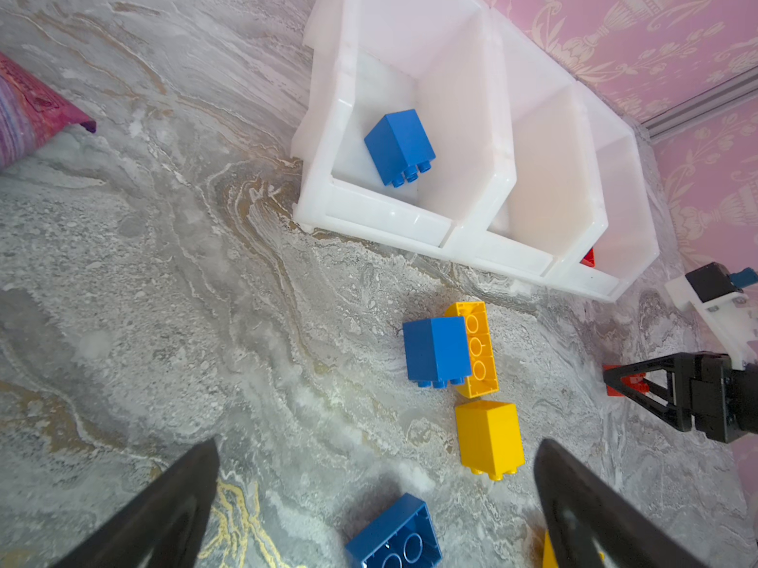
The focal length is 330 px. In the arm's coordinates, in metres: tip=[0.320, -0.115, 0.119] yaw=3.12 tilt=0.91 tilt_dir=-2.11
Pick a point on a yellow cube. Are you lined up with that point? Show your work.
Yellow cube: pixel (488, 420)
Where the gripper would land if it went straight down: (272, 418)
Offset right in the image ≈ 0.138 m
Offset up in the image ≈ -0.007 m
Image right, in the arm's axes = (cos(yaw), sin(yaw)) = (cos(3.12), sin(3.12)) = (-1.000, 0.022)
Image up, in the arm's axes = (-sin(yaw), cos(yaw)) = (-0.022, -1.000)
Move = offset right * image right + offset up * image up = 0.138 * (-1.000, 0.022) + (-0.007) * (-0.022, -1.000) = (-0.138, 0.010) m
New position = tip + move = (0.320, -0.115) + (-0.138, 0.010) = (0.182, -0.105) m
Length of the move = sqrt((-0.138)^2 + 0.010^2) = 0.138 m
Lined up (within 0.02 m)? 0.138 >= 0.02, so no
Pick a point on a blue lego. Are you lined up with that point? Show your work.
Blue lego: pixel (397, 141)
Where the gripper would land if it went straight down: (272, 418)
Offset right in the image ≈ 0.061 m
Offset up in the image ≈ 0.169 m
Image right, in the arm's axes = (cos(yaw), sin(yaw)) = (cos(3.12), sin(3.12)) = (-1.000, 0.022)
Image up, in the arm's axes = (-sin(yaw), cos(yaw)) = (-0.022, -1.000)
Move = offset right * image right + offset up * image up = 0.061 * (-1.000, 0.022) + 0.169 * (-0.022, -1.000) = (-0.065, -0.168) m
New position = tip + move = (0.320, -0.115) + (-0.065, -0.168) = (0.255, -0.283) m
Length of the move = sqrt((-0.065)^2 + (-0.168)^2) = 0.180 m
Lined up (within 0.02 m)? 0.180 >= 0.02, so no
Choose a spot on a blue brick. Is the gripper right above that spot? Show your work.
Blue brick: pixel (433, 338)
Where the gripper would land if it went straight down: (272, 418)
Offset right in the image ≈ 0.091 m
Offset up in the image ≈ 0.043 m
Image right, in the arm's axes = (cos(yaw), sin(yaw)) = (cos(3.12), sin(3.12)) = (-1.000, 0.022)
Image up, in the arm's axes = (-sin(yaw), cos(yaw)) = (-0.022, -1.000)
Move = offset right * image right + offset up * image up = 0.091 * (-1.000, 0.022) + 0.043 * (-0.022, -1.000) = (-0.092, -0.041) m
New position = tip + move = (0.320, -0.115) + (-0.092, -0.041) = (0.228, -0.156) m
Length of the move = sqrt((-0.092)^2 + (-0.041)^2) = 0.101 m
Lined up (within 0.02 m)? 0.101 >= 0.02, so no
